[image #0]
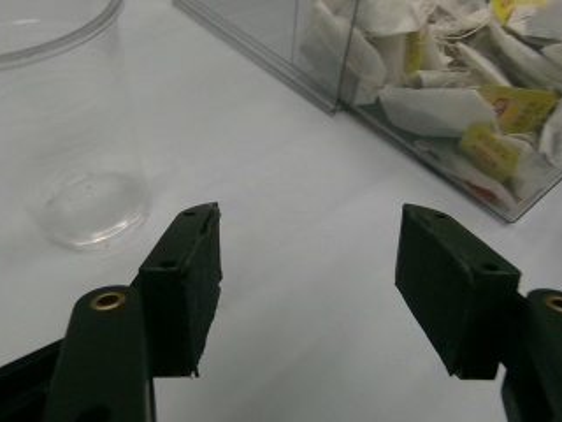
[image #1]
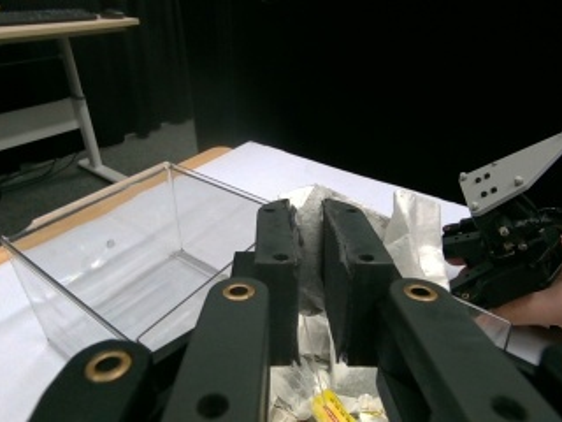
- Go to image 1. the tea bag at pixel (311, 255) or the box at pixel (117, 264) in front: tea bag
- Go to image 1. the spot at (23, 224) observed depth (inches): 61
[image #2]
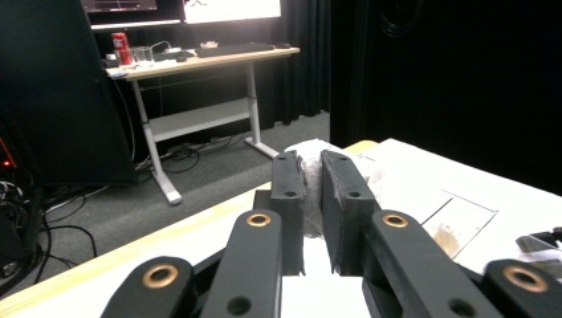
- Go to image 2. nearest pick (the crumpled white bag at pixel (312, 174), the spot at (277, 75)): crumpled white bag at pixel (312, 174)
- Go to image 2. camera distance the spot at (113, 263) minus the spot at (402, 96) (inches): -42
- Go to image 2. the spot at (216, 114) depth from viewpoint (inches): 78
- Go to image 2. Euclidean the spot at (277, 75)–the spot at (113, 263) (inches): 84
